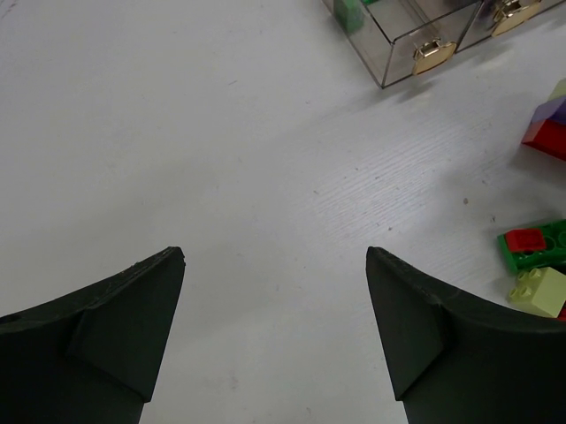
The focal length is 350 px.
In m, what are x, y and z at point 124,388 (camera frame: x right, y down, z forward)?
(-0.046, 0.049, 0.098)

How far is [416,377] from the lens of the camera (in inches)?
3.71

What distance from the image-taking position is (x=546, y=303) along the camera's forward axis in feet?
0.807

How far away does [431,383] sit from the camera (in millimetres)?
85

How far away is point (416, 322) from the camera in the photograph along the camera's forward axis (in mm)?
93

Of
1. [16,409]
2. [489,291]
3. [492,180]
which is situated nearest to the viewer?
[16,409]

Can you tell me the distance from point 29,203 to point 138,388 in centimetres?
32.7

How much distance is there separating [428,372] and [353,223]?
8.83 inches

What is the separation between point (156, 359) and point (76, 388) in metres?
0.048

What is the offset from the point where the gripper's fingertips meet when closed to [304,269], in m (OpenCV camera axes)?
(0.022, 0.030, 0.152)

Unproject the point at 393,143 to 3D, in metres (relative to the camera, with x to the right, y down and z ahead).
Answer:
(0.100, -0.068, 0.322)

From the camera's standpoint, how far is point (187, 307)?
0.996 feet

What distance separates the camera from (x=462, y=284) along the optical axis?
0.284 meters

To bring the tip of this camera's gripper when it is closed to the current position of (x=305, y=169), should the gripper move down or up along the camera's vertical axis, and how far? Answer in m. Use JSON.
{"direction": "up", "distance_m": 0.061}

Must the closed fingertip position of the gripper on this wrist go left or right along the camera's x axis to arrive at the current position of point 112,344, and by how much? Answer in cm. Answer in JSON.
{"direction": "left", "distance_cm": 4.0}

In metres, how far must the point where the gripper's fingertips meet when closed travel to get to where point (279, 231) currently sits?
0.163

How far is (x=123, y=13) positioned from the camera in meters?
0.395

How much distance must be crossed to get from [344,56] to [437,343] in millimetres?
334

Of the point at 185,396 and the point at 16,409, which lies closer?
the point at 16,409

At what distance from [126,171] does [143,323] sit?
27.0 centimetres

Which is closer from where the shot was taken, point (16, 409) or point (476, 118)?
point (16, 409)

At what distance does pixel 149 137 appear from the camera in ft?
1.150

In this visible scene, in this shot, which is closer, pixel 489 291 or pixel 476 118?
pixel 489 291

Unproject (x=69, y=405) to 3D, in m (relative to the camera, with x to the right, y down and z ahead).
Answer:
(-0.047, 0.041, 0.075)

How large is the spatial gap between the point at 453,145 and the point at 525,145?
0.063 m

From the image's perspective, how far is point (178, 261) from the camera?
150 millimetres

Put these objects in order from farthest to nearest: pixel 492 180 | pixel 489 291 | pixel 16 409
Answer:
pixel 492 180, pixel 489 291, pixel 16 409
